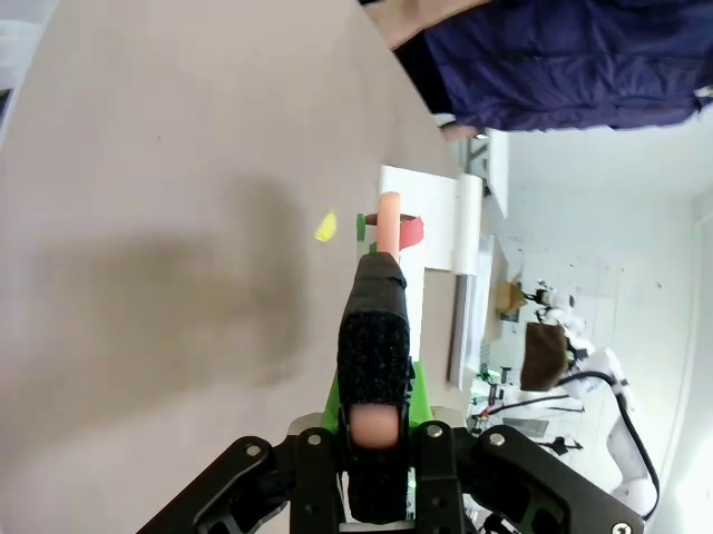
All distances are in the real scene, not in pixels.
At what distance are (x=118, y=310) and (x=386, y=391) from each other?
0.125 meters

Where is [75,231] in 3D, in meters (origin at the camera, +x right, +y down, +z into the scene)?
(-0.117, -0.022, 0.132)

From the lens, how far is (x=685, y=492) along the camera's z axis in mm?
2495

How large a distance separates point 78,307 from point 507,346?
3.931m

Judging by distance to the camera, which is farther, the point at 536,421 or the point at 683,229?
the point at 683,229

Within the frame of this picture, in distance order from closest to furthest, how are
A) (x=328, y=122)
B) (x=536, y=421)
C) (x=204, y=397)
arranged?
(x=204, y=397), (x=328, y=122), (x=536, y=421)

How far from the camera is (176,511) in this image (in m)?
0.074

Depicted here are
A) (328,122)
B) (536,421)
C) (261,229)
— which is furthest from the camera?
(536,421)

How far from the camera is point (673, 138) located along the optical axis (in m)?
2.373

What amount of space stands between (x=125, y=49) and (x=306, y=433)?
17.6cm

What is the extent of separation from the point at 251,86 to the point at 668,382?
179.94 inches

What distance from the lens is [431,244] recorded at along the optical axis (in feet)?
1.382

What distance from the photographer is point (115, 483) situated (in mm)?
150

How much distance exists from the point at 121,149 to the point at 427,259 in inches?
12.78

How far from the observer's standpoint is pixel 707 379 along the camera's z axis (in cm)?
262.1

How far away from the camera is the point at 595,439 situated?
10.771ft

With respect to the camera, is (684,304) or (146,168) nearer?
(146,168)

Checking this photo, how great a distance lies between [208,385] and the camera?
0.689 ft

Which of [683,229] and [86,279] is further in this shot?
[683,229]

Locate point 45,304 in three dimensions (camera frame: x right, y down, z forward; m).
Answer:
(-0.124, 0.006, 0.122)

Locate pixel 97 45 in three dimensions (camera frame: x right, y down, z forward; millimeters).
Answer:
(-114, -104, 123)

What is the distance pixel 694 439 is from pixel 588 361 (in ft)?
10.199

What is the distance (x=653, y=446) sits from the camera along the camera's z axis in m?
3.271
